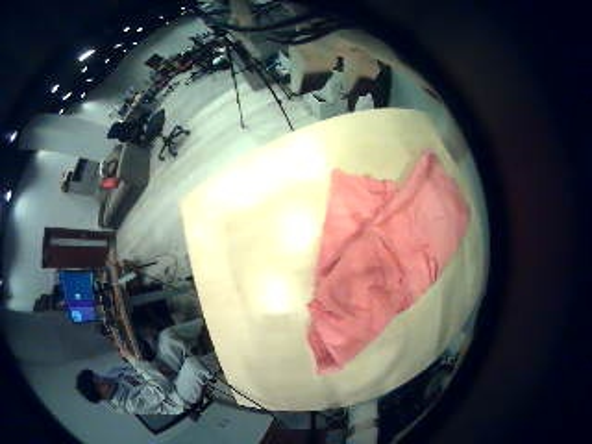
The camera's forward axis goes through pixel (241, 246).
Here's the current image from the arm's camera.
### Estimate the extra distance from the camera to pixel (152, 256) compared with pixel (224, 346). (Unit: m) Tell me briefly.
About 1.512 metres further away.

### What's the as-the-crow-flies distance from pixel (234, 169) to pixel (245, 324)? (Unit: m) Tell me briefly.
approx 0.410 metres

### closer to camera: pixel (217, 230) or pixel (169, 148)? Tell me briefly.
Closer: pixel (217, 230)

### Is pixel (234, 169) nearer the camera than pixel (263, 350) is?
no

